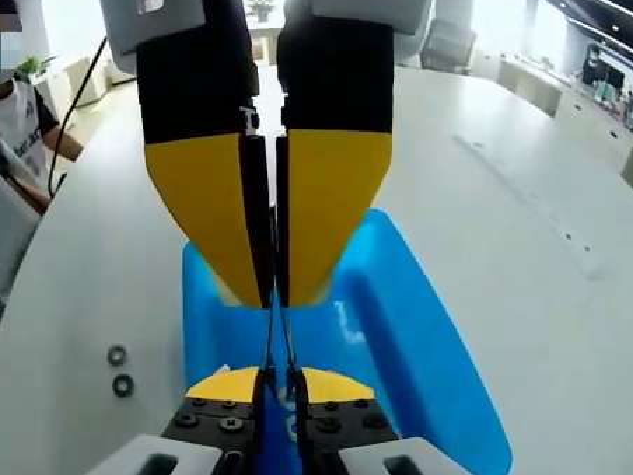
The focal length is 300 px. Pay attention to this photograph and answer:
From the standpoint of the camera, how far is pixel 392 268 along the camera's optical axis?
0.168m

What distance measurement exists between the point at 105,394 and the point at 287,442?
114mm

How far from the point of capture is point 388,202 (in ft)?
0.896

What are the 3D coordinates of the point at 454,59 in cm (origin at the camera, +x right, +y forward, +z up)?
(116.2, 190.0, 142.0)

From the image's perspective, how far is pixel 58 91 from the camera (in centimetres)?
198.4

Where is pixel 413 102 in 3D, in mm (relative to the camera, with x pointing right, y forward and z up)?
(188, 496, 250)

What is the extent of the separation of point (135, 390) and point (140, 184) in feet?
0.744

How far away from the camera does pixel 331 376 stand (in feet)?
0.318

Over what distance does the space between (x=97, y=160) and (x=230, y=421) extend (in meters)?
0.411

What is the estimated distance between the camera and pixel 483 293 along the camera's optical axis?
0.201 m

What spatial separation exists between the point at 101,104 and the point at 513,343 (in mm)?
4129

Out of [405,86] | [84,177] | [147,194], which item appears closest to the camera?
[147,194]

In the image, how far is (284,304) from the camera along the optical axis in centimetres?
7.9

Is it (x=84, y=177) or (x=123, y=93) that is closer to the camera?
(x=84, y=177)

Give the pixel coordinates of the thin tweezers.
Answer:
[287, 336]

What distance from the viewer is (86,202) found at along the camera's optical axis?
256 millimetres

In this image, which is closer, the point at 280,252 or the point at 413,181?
the point at 280,252

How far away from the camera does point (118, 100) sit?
8.838 ft
